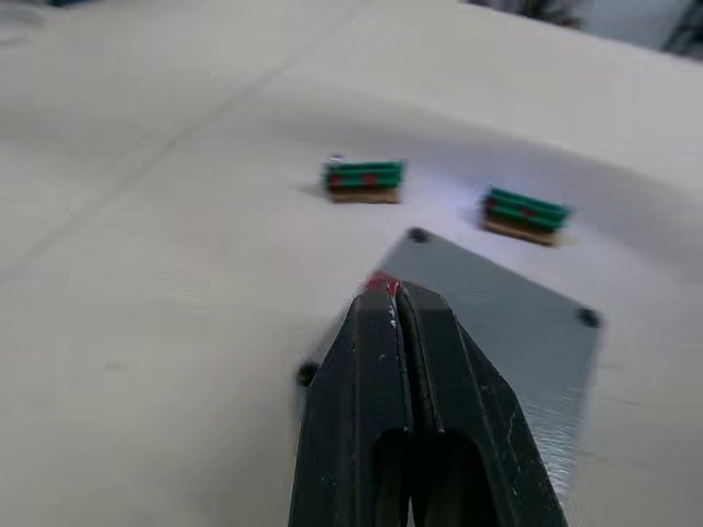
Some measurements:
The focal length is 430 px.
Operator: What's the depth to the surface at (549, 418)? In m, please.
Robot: 0.131 m.
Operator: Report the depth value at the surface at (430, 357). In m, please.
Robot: 0.066 m.
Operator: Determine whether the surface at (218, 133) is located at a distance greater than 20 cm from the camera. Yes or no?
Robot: Yes.
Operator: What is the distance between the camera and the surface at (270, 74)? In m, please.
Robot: 0.338 m.
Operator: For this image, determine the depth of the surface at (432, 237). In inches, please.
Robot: 6.2 in.
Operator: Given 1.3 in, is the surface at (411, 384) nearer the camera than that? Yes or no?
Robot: No.
